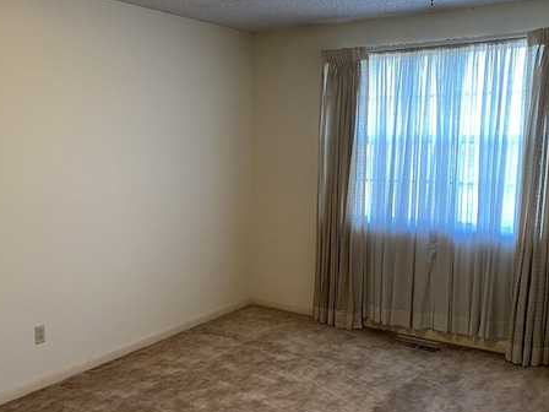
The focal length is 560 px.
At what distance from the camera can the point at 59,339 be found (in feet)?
11.5

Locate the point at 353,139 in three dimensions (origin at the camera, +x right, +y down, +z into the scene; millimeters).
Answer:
(624, -526, 4461)

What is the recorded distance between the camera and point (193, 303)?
4593 millimetres

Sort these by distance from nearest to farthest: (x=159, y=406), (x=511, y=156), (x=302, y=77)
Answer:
1. (x=159, y=406)
2. (x=511, y=156)
3. (x=302, y=77)

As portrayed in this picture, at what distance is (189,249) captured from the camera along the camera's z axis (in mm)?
4517

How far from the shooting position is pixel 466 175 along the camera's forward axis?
4061 millimetres

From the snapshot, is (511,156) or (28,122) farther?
(511,156)

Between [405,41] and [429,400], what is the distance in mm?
2600

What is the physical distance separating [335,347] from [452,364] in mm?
840

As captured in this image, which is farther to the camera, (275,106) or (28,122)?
(275,106)

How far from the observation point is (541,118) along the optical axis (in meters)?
3.71

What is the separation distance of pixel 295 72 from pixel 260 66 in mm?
380

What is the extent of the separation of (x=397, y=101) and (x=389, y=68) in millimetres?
270

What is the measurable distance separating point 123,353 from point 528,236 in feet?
9.63

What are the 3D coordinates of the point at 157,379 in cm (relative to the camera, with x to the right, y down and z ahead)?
(-76, 112, 353)

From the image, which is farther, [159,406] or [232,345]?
[232,345]

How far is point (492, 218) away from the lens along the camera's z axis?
397 cm

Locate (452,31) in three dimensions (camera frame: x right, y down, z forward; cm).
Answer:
(128, -125, 410)

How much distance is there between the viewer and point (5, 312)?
3.20m

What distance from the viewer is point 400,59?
428cm

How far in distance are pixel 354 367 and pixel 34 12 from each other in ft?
9.91

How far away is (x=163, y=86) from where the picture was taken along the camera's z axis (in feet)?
13.7

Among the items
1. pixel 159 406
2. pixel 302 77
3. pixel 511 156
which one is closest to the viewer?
pixel 159 406
